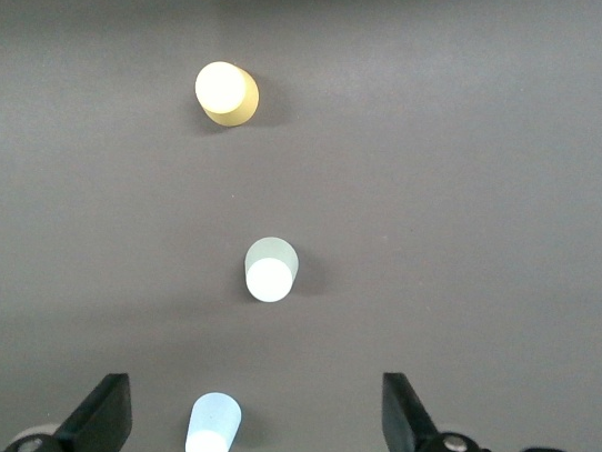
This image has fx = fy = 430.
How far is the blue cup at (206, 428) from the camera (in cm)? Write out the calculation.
True span ≈ 6.7 cm
Endpoints: (189, 423), (234, 438)
Span in the image = √((234 - 189)² + (438 - 423)²) = 47 px
Depth = focal length · true span / span in the image = 430 · 6.7 / 47 = 61.3 cm
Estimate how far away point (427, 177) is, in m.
0.581
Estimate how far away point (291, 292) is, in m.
0.615
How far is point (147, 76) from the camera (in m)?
0.564
